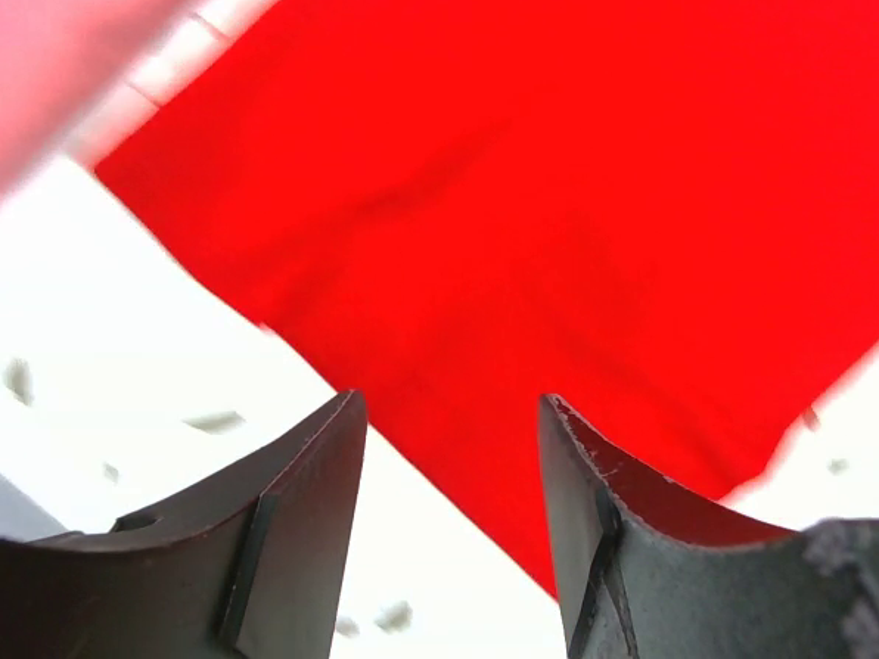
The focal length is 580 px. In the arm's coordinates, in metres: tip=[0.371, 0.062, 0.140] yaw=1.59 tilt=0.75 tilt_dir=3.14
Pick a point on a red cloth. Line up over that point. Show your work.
Red cloth: at (627, 183)
Going straight down, the gripper lands at: (453, 334)
Offset right in the picture ≈ 0.083 m
Offset up in the picture ≈ 0.073 m
Picture right, in the arm's axes = (cos(yaw), sin(yaw)) = (cos(1.59), sin(1.59)) = (-0.019, 1.000)
Picture up, in the arm's axes = (-sin(yaw), cos(yaw)) = (-1.000, -0.019)
Move = offset right × picture right + offset up × picture up = 0.083 × (-0.019, 1.000) + 0.073 × (-1.000, -0.019) = (-0.075, 0.082) m
Target = tip + move = (0.371, 0.062) + (-0.075, 0.082) = (0.296, 0.144) m
Distance to move = √((-0.075)² + 0.082²) = 0.111 m
Lined up already (within 0.02 m)? 0.111 ≥ 0.02, so no
